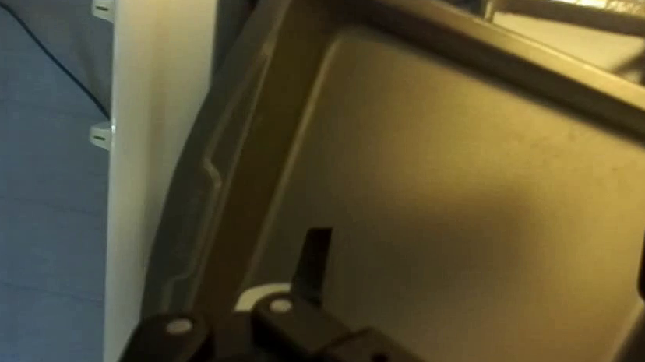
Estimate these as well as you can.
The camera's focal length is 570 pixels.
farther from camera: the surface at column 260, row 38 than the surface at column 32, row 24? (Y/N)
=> N
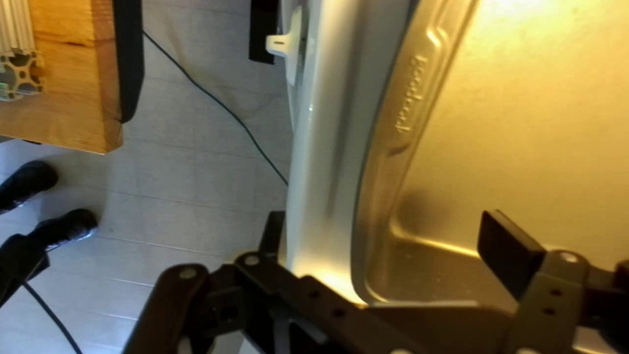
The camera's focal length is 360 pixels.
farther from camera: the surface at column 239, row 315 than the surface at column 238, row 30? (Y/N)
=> N
